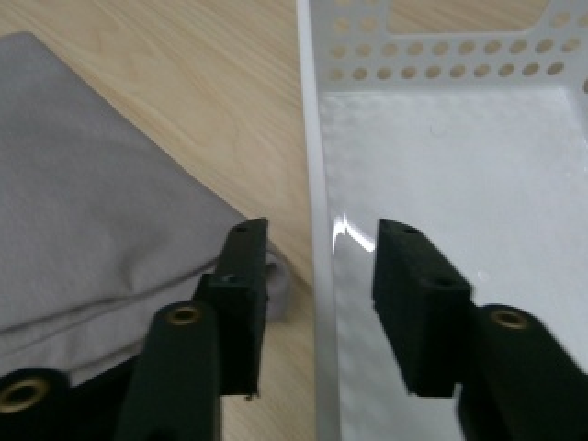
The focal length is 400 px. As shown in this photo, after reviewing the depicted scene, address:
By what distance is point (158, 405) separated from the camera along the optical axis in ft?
0.164

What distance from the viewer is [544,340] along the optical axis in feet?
0.207

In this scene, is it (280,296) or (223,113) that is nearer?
(280,296)

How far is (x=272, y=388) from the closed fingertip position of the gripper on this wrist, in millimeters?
86

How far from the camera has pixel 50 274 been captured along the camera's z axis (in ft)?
0.522

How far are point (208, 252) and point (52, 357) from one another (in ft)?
0.241

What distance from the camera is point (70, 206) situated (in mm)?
176

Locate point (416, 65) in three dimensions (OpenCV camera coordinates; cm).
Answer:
(6.9, -8.9, 22.9)

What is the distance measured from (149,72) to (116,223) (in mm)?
127

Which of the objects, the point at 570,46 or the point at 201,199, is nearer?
the point at 201,199

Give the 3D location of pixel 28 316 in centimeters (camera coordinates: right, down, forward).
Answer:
(-10.4, 3.8, 15.2)

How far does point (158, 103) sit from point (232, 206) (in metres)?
0.095

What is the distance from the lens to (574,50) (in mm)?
227

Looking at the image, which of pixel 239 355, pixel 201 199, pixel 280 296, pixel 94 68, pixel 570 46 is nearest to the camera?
pixel 239 355

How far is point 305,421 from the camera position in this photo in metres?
0.162

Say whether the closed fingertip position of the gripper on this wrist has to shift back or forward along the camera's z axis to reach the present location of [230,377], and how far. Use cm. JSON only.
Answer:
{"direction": "back", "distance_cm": 3.8}

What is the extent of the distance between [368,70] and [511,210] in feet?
0.353

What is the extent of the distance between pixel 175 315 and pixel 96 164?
0.154 m

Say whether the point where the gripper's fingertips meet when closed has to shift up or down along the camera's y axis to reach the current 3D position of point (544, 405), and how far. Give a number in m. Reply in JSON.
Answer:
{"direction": "down", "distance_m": 0.017}

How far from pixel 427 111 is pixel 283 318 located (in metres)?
0.143

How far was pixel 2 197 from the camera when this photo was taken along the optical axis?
17.3 centimetres

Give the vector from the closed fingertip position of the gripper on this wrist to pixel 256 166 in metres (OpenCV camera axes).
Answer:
(-0.026, -0.036, 0.108)

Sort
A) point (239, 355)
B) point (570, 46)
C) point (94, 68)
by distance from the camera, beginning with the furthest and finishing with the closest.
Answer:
point (94, 68), point (570, 46), point (239, 355)

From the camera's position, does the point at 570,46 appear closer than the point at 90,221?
No

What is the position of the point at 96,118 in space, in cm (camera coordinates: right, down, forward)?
(-11.1, -5.7, 21.9)

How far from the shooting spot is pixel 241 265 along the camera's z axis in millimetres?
79

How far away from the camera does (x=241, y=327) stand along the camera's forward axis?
73 millimetres
